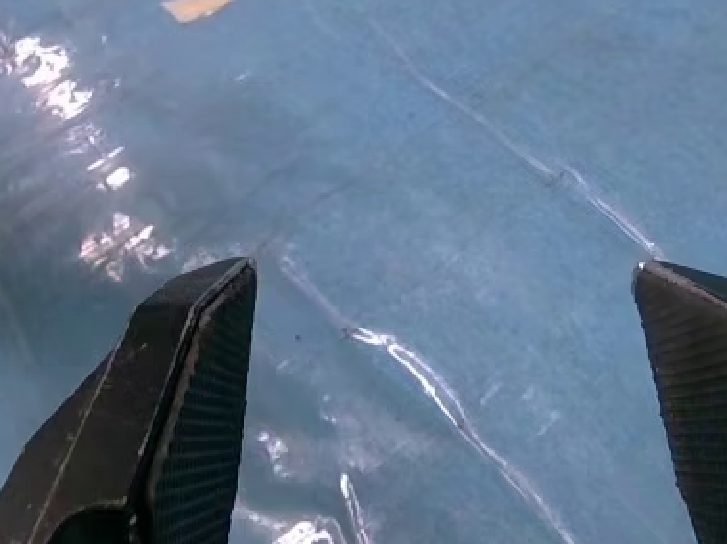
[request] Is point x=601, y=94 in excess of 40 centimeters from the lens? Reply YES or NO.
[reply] NO.
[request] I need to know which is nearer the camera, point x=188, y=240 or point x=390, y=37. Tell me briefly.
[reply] Point x=188, y=240, I think.
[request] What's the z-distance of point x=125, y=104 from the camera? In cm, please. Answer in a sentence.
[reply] It's 27.9 centimeters away.
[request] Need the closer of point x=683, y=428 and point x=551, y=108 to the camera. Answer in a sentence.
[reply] The closer one is point x=683, y=428.
